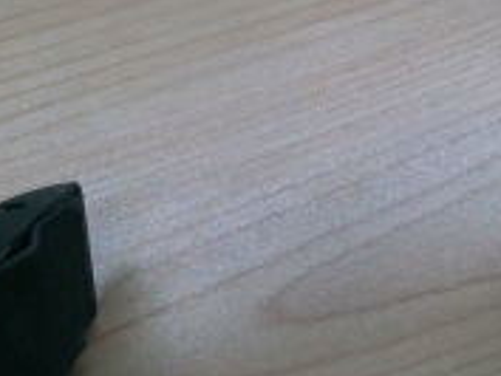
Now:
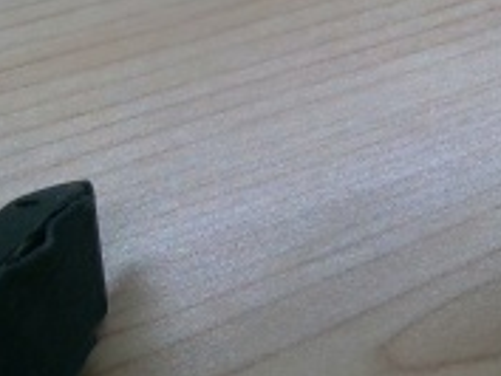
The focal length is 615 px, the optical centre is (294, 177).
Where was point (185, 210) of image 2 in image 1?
[87, 174]
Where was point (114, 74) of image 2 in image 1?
[25, 46]
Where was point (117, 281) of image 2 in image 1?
hidden
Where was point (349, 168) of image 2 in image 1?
[250, 131]
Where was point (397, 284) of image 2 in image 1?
[290, 240]
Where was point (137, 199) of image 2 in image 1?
[40, 164]
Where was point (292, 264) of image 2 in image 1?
[189, 223]
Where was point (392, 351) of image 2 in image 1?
[280, 304]
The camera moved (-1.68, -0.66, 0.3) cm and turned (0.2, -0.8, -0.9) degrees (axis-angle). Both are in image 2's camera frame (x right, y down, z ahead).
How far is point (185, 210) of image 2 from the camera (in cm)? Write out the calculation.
Match in image 1: (87, 174)
Lens distortion: small
Without the rotation = (87, 174) rotated by (-0.2, 0.8, 0.9) degrees = (97, 173)
Parallax in x = 97 - 185 = -88 px
Pixels from centre = 97 - 294 = -197 px
Depth = (focal length * move right - pixels from centre * move ahead) / parallax = (615 * (-1.68) - (-197) * 0.3) / (-88) = (-1033.2 - (-59.1)) / (-88) = -974.1 / (-88) = 11.1 cm
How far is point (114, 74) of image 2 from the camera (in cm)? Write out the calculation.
Match in image 1: (25, 46)
Lens distortion: small
Without the rotation = (25, 46) rotated by (-0.2, 0.8, 0.9) degrees = (37, 45)
Parallax in x = 37 - 114 = -77 px
Pixels from centre = 37 - 294 = -257 px
Depth = (focal length * move right - pixels from centre * move ahead) / parallax = (615 * (-1.68) - (-257) * 0.3) / (-77) = (-1033.2 - (-77.1)) / (-77) = -956.1 / (-77) = 12.4 cm
